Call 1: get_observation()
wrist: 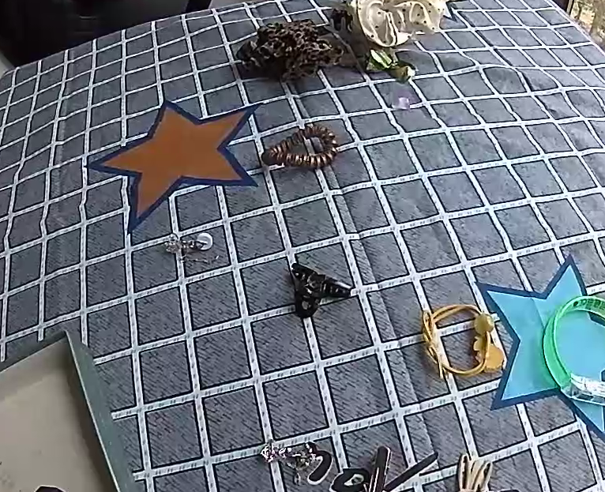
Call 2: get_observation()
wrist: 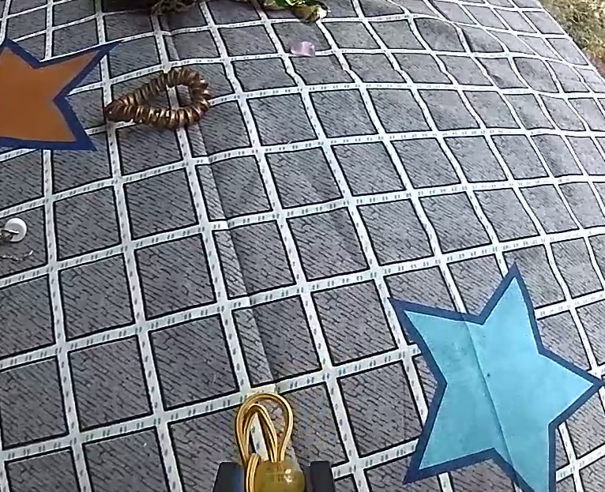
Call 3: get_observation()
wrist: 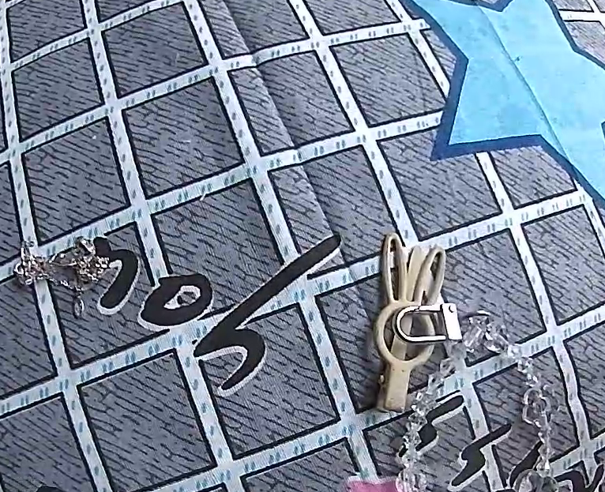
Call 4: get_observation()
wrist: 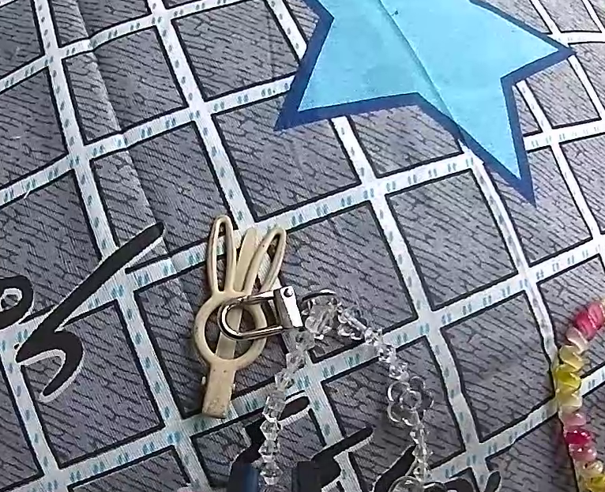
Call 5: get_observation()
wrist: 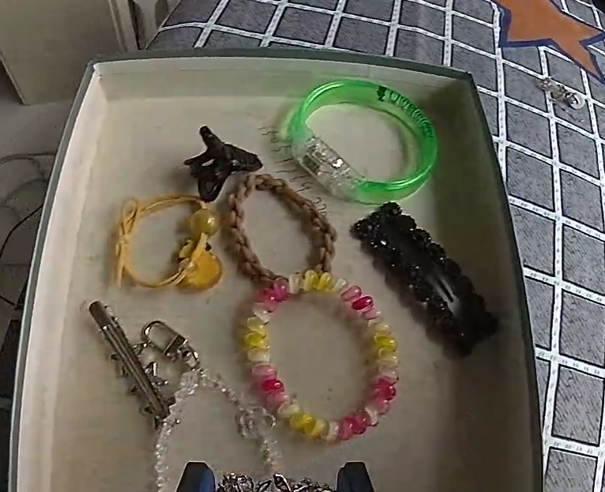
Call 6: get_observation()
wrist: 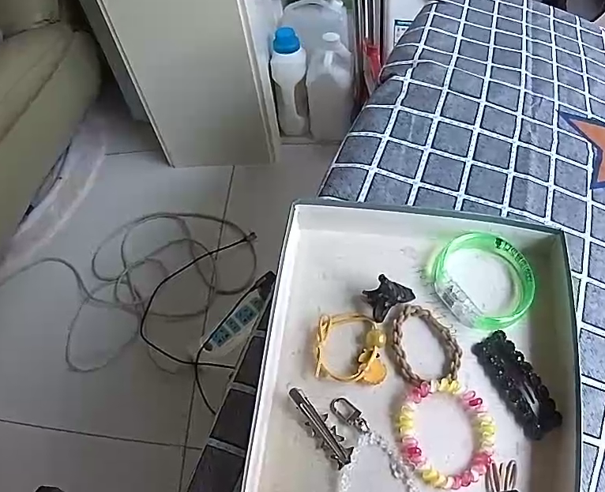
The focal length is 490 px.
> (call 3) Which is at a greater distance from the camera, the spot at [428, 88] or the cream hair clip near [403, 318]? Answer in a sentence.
Comparing how far the spot at [428, 88] and the cream hair clip near [403, 318] are from the camera, the farther is the spot at [428, 88].
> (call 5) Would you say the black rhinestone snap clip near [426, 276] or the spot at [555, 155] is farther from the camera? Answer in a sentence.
Of the black rhinestone snap clip near [426, 276] and the spot at [555, 155], the one farther from the camera is the spot at [555, 155].
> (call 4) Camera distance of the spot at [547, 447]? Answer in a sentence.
Looking through the camera, the spot at [547, 447] is about 14.0 centimeters away.
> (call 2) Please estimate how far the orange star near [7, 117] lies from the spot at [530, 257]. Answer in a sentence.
As the crow flies, the orange star near [7, 117] to the spot at [530, 257] is 34.0 centimeters.
